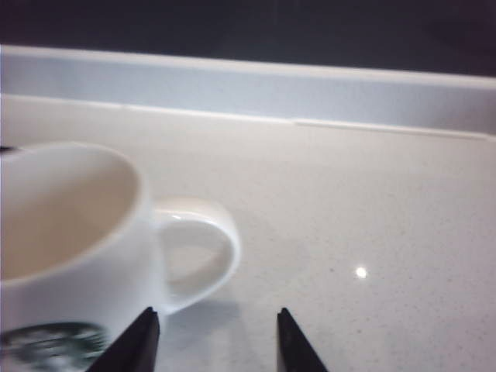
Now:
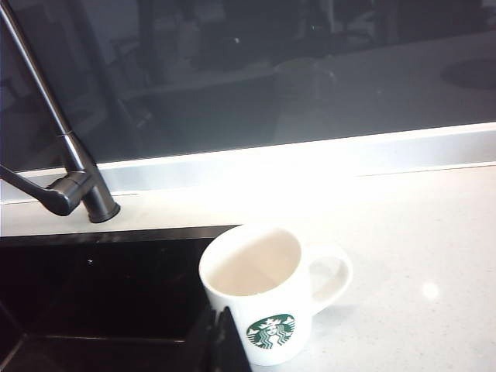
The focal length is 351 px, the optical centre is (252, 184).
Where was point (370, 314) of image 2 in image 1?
[263, 322]
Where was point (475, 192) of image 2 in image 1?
[444, 168]
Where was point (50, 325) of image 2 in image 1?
out of view
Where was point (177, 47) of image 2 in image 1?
out of view
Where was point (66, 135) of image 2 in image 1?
out of view
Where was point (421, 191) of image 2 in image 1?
[376, 156]
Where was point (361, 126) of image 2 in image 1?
[316, 55]
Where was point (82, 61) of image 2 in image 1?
out of view
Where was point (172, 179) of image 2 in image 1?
[47, 84]
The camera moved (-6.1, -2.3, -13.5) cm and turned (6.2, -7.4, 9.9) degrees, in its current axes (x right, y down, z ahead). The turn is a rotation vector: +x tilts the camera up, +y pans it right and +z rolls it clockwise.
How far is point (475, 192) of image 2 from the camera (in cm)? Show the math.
Match in image 1: (444, 168)
Lens distortion: small
Corrected for the turn = (444, 168) rotated by (-6.2, 7.4, -9.9) degrees = (504, 167)
Shift in x = 504 - 475 = 29 px
Pixels from centre = 504 - 252 = 252 px
Depth = (focal length · move right - pixels from centre · move ahead) / shift = (351 · (-6.1) - 252 · (-13.5)) / 29 = (-2141.1 - (-3402)) / 29 = 1260.9 / 29 = 43.5 cm
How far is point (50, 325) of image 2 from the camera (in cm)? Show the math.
Match in image 1: out of view, so can't triangulate
Estimated depth ≈ 54.8 cm
